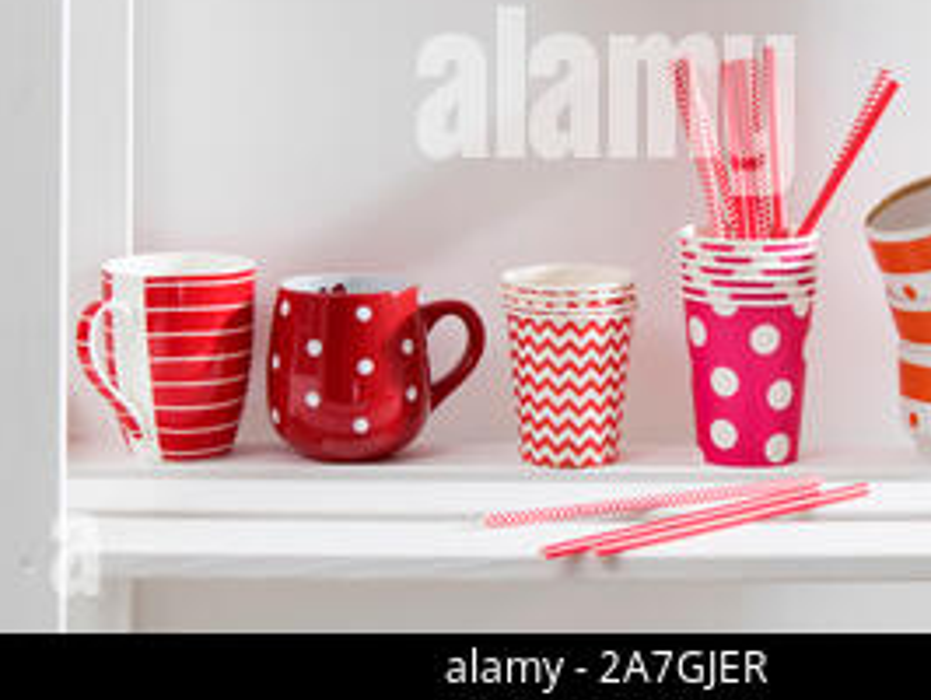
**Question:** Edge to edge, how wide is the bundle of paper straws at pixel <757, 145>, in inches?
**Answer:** To fit around the bundle of paper straws at pixel <757, 145>, the fingers should spread 4.0 inches.

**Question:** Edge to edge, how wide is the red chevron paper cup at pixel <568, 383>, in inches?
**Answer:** To fit around the red chevron paper cup at pixel <568, 383>, the fingers should spread 2.3 inches.

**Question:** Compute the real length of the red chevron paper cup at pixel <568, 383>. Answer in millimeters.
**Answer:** The length of the red chevron paper cup at pixel <568, 383> is about 105 millimeters.

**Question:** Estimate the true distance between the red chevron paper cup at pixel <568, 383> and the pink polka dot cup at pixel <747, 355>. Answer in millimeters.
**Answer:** As the crow flies, the red chevron paper cup at pixel <568, 383> to the pink polka dot cup at pixel <747, 355> is 95 millimeters.

